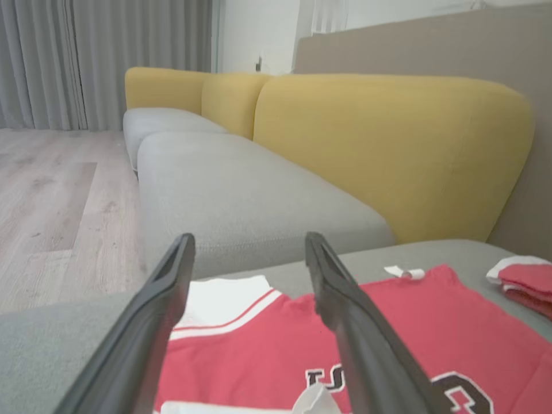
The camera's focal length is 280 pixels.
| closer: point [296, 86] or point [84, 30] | point [296, 86] |
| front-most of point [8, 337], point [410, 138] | point [8, 337] |
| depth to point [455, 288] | 39 cm |
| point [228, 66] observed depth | 272 cm |
